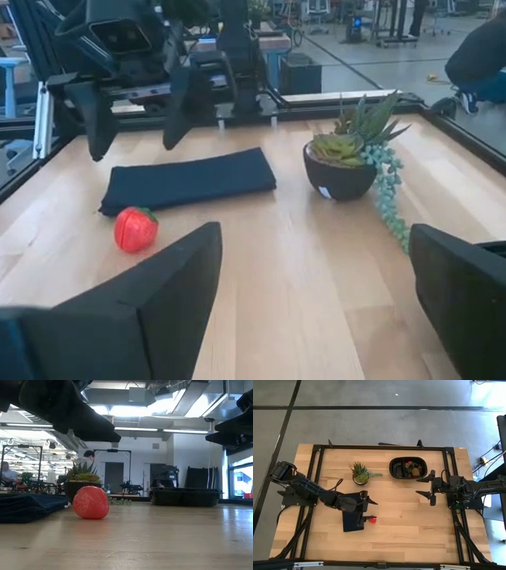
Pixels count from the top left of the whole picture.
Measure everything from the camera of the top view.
To be level with the trailing sprig at column 390, row 205, the gripper must still advance 27.2 cm.
To reach the trailing sprig at column 390, row 205, the hand has to go right.
